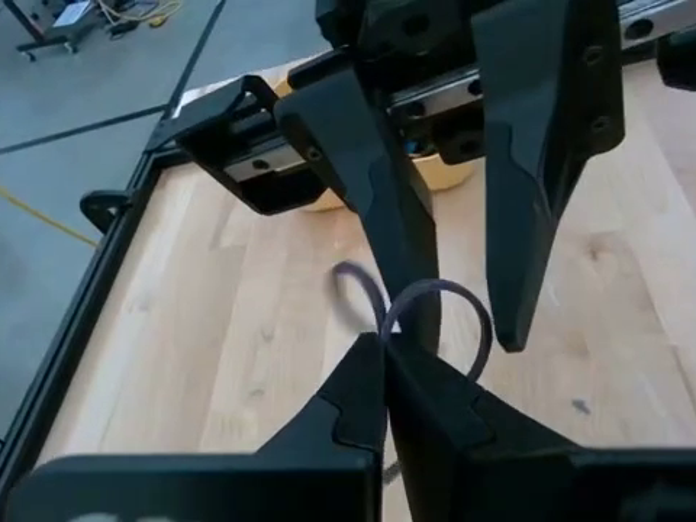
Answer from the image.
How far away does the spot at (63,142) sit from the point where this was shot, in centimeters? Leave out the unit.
277.3
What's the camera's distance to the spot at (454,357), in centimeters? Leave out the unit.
33.4
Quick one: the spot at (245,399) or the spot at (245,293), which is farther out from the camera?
spot at (245,293)
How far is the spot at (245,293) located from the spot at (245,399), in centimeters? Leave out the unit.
10.4
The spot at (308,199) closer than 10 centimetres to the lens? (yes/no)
No.
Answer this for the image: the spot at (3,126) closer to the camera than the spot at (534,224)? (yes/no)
No.
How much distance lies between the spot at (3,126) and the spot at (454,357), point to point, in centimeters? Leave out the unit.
395.6
